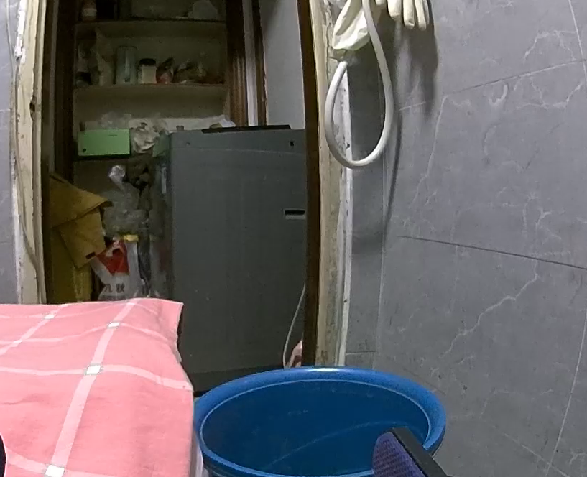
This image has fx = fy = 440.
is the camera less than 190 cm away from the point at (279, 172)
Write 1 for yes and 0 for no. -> 1
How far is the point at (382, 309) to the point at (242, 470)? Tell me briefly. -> The straight-line distance between the point at (382, 309) and the point at (242, 470) is 81.8 cm.
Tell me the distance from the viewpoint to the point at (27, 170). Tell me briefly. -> The distance from the camera to the point at (27, 170) is 81.6 cm.
